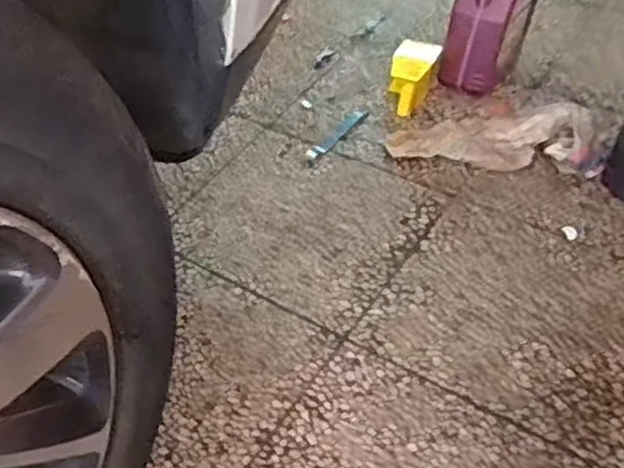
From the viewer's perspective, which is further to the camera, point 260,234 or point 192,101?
point 260,234

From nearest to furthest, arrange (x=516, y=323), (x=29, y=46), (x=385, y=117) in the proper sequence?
(x=29, y=46), (x=516, y=323), (x=385, y=117)

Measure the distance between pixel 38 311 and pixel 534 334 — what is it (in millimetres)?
854

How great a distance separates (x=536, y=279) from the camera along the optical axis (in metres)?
1.191

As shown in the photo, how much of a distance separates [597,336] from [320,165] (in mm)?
529

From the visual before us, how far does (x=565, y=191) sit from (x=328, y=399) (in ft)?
2.000

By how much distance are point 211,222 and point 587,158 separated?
2.142 feet

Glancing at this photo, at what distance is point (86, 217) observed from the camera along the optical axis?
16.24 inches

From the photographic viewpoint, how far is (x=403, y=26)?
177.0 cm

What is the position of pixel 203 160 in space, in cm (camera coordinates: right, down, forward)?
(-20.9, -13.5, 132.2)

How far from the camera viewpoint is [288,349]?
105.0 cm

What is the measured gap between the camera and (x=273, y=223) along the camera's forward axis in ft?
4.056

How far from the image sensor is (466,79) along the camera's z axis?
149.4cm

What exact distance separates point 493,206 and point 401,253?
0.196 m

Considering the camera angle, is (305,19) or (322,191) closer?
(322,191)

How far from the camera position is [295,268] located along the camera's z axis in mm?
1167

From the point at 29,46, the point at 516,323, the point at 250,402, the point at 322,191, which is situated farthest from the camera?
the point at 322,191

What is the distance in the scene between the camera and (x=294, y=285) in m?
1.140

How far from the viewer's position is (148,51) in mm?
561

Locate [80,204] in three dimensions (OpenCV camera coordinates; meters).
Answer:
(-0.137, -0.018, 0.402)

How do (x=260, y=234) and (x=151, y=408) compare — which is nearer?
(x=151, y=408)

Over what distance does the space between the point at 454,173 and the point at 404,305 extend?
1.081 ft

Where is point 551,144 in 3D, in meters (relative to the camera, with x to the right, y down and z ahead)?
(0.400, -0.148, 1.383)
